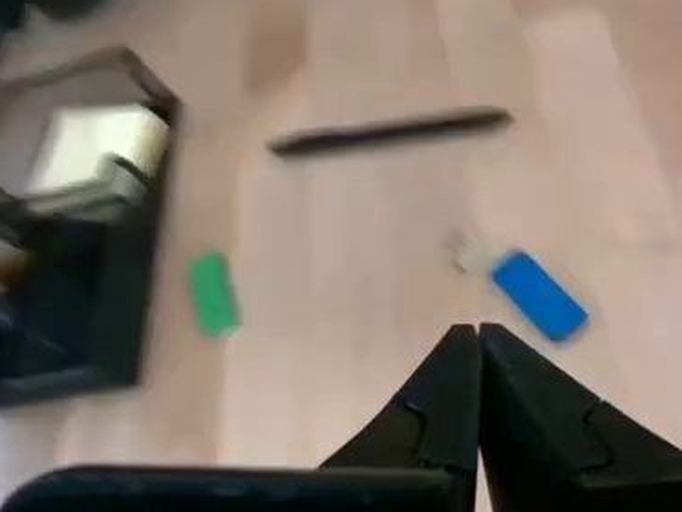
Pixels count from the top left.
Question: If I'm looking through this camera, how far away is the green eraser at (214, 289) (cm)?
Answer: approximately 34.2 cm

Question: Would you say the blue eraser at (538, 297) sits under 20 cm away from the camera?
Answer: no

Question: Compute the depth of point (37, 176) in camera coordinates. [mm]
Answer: approximately 434 mm

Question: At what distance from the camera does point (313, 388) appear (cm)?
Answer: approximately 29.5 cm

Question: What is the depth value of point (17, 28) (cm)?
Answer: approximately 54.4 cm

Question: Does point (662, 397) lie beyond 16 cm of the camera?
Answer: yes

